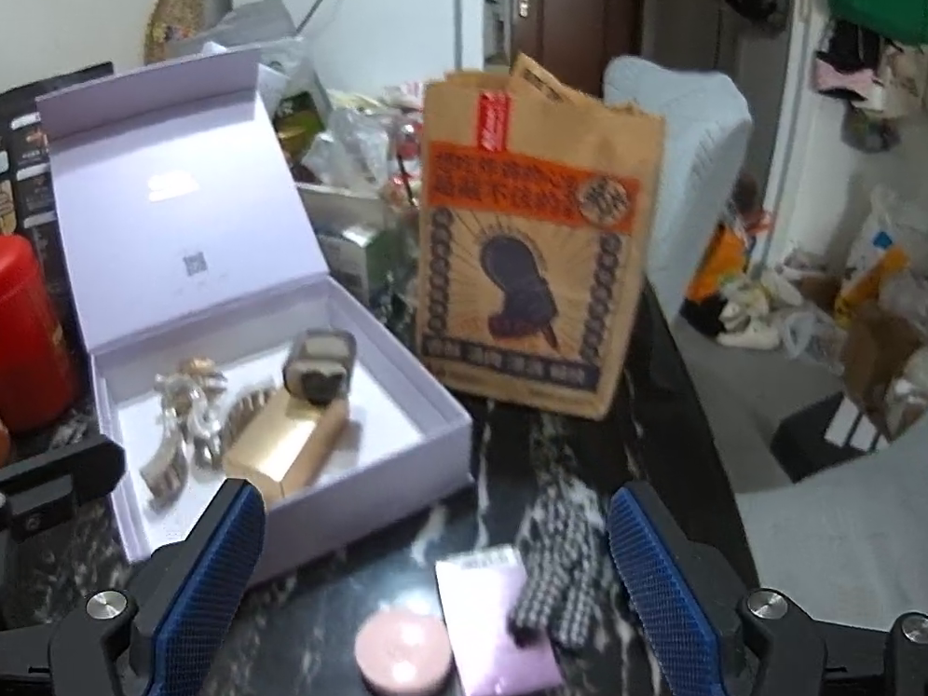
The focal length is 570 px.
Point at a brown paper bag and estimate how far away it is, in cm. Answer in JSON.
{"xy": [534, 246], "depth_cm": 37.5}
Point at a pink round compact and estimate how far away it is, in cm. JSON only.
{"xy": [403, 656], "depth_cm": 25.5}
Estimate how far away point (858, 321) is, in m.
1.493
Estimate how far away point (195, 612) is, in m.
0.078
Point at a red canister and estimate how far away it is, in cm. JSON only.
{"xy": [3, 330], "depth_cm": 35.5}
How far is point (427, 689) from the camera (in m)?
0.243
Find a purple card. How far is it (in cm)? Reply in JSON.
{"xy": [497, 623], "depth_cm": 27.6}
